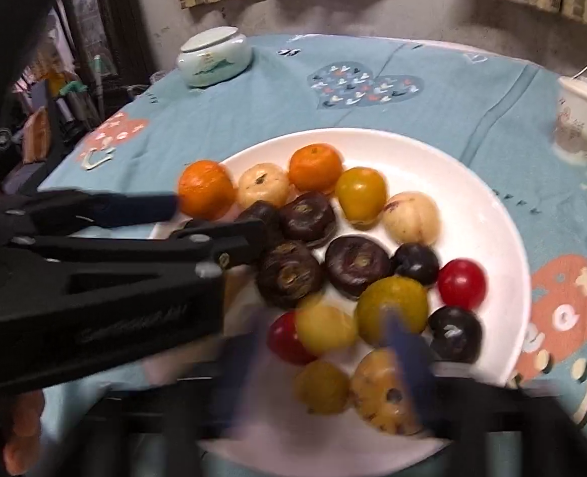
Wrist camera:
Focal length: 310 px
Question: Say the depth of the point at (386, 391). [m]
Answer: 0.121 m.

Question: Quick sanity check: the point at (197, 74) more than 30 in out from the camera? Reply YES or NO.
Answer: NO.

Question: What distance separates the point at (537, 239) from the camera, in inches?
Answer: 7.2 in.

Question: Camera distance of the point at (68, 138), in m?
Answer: 2.051 m.

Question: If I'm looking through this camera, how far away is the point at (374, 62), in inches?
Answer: 16.3 in.

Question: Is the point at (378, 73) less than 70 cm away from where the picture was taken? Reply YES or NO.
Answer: YES.

